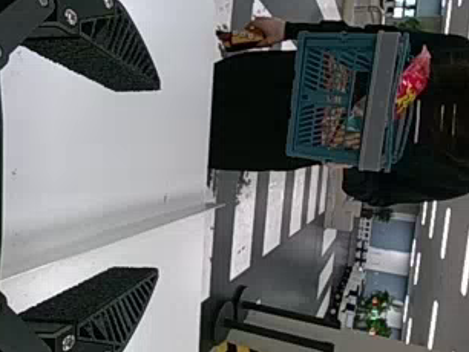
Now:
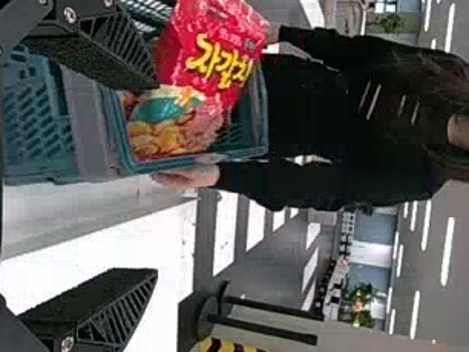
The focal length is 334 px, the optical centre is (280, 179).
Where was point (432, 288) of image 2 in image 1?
[452, 297]
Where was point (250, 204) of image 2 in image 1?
[267, 209]
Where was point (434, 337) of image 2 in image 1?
[454, 348]
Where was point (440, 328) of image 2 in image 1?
[461, 339]
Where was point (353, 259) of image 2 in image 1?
[369, 266]
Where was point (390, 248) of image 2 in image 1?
[407, 256]
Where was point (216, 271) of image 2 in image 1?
[233, 276]
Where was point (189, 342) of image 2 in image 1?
[205, 346]
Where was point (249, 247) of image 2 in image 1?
[265, 252]
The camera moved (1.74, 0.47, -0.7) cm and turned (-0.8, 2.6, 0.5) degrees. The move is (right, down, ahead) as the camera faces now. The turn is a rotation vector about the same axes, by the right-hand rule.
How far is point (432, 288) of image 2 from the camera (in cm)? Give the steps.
Same point in image 1: (452, 297)
Lens distortion: small
Corrected for the turn = (452, 297) rotated by (0.8, -2.6, -0.5) degrees = (433, 288)
Disparity in x = 433 - 432 = 1 px, too small to triangulate
Depth by eye: about 688.0 cm
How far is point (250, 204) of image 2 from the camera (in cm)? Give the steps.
Same point in image 1: (267, 209)
Lens distortion: small
Corrected for the turn = (267, 209) rotated by (0.8, -2.6, -0.5) degrees = (252, 205)
Disparity in x = 252 - 250 = 2 px, too small to triangulate
Depth by eye: about 338.5 cm
